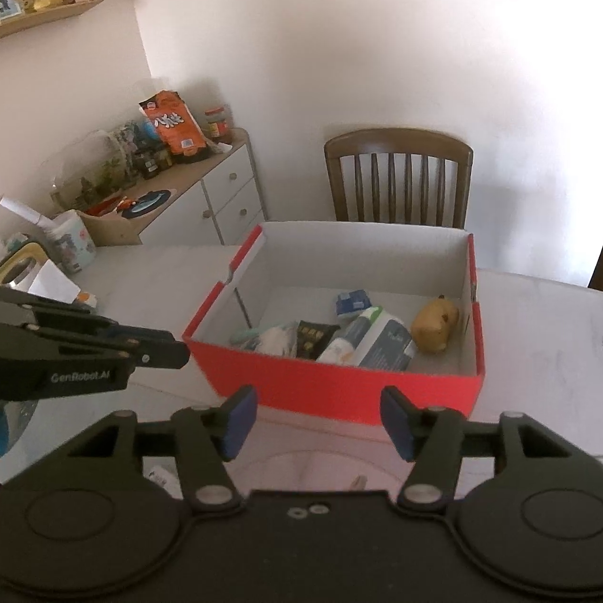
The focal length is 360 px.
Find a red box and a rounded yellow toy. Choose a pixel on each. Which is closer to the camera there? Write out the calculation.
Red box: pixel (337, 387), depth ≈ 30.7 cm
Rounded yellow toy: pixel (434, 325), depth ≈ 37.6 cm
Compare the depths: 30.7 < 37.6
Closer: red box
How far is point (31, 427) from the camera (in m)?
0.39
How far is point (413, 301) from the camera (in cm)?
47.1
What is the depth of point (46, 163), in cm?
68.5
